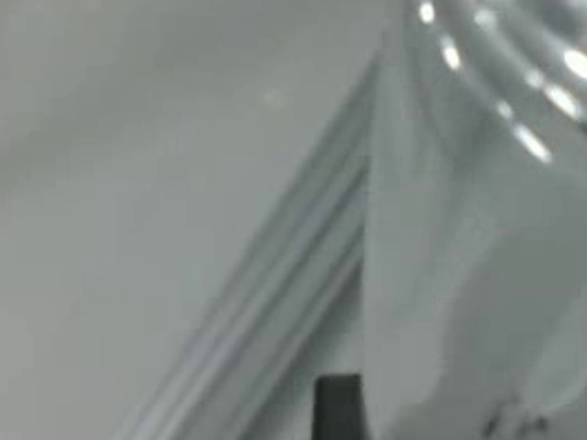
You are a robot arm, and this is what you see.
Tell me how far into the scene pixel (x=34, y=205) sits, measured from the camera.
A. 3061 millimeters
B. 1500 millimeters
B.
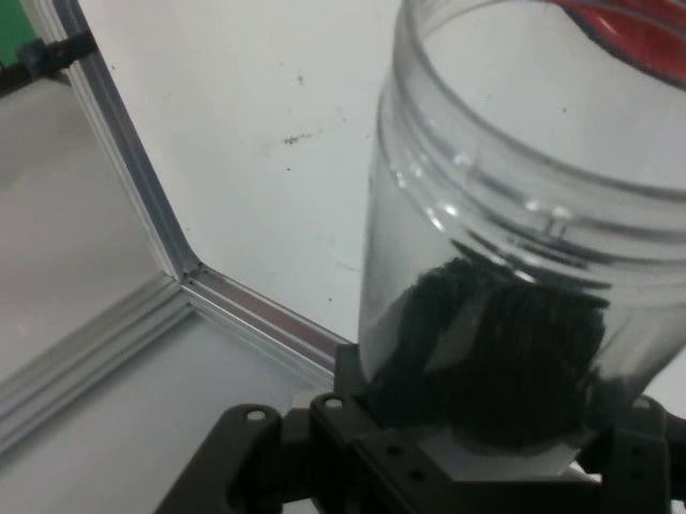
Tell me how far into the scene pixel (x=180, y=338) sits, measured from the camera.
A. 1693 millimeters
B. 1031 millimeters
B.
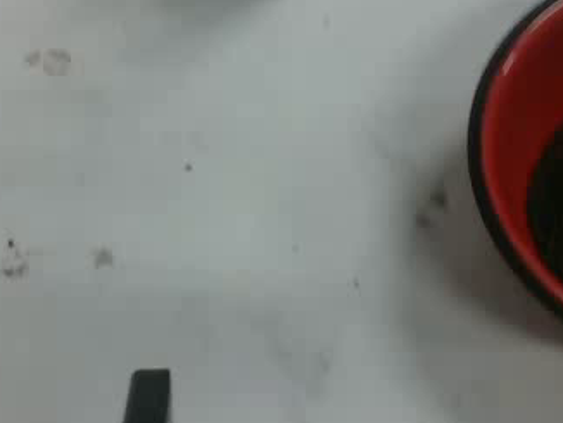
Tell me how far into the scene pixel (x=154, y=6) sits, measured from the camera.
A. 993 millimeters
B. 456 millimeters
B.
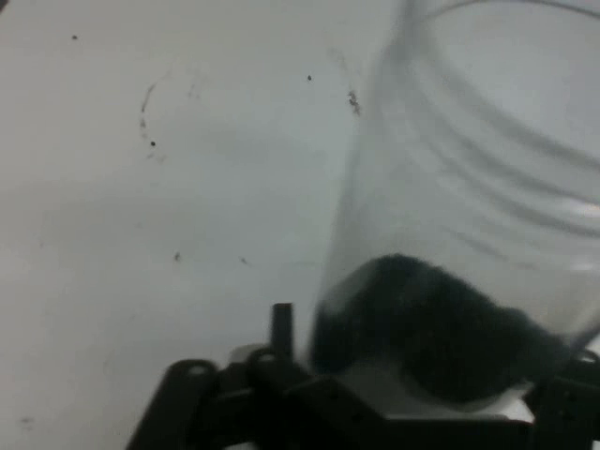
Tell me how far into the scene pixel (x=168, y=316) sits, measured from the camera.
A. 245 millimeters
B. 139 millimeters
A.
